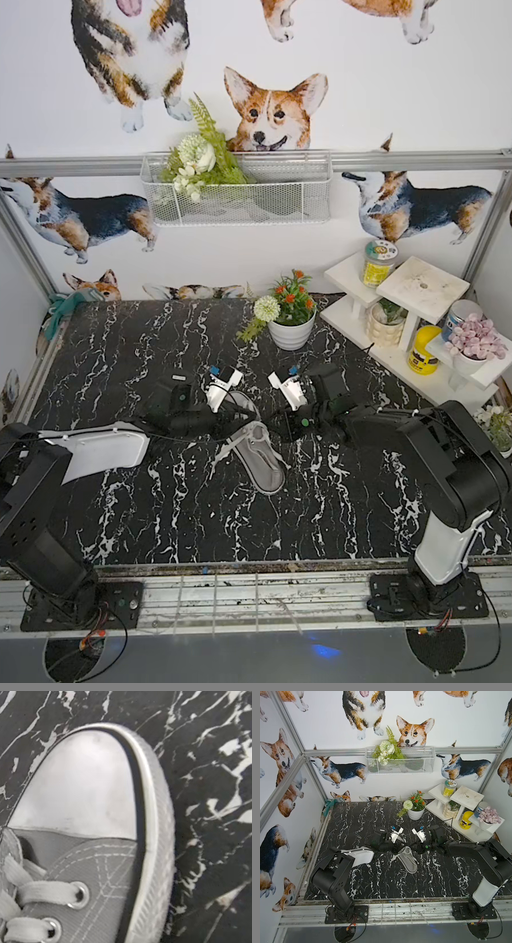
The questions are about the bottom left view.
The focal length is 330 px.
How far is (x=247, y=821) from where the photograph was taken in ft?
0.530

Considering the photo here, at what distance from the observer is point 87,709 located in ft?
0.731

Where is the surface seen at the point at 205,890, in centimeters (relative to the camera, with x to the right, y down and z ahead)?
(3.1, 2.9, 15.4)

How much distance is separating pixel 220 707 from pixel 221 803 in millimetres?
47

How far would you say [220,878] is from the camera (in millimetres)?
155

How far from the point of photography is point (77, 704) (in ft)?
0.748

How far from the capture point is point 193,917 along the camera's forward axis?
0.151 m

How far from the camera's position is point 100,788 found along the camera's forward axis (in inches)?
5.55

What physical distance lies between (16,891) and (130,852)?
0.048 metres

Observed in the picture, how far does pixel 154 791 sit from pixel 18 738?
13.8 centimetres

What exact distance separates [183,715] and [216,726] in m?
0.018

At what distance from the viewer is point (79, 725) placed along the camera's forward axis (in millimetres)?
221

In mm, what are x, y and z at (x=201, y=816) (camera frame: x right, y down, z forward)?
(31, 1, 169)

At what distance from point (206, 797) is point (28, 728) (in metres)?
0.134

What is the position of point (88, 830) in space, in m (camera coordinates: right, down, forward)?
(-0.016, 0.005, 0.135)

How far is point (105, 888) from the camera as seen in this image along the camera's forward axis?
0.125 m

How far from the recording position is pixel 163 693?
20.5 centimetres
